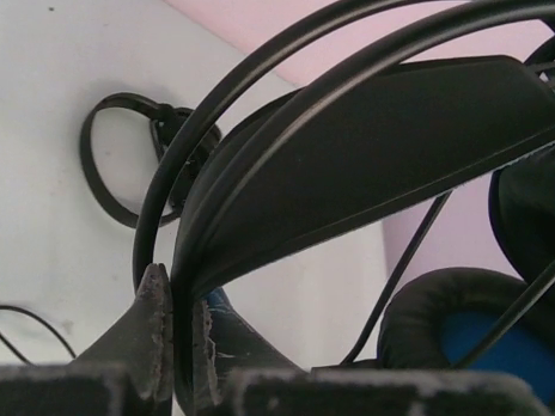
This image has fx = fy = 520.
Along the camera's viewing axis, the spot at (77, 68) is 0.529 meters out.
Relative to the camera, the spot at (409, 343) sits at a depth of 0.230 meters.
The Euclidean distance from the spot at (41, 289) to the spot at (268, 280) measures 0.323 meters.
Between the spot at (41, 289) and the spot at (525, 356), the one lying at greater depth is the spot at (41, 289).
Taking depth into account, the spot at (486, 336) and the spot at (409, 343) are 0.031 meters apart.
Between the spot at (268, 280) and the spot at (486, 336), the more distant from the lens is the spot at (268, 280).
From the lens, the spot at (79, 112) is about 0.516 meters away.
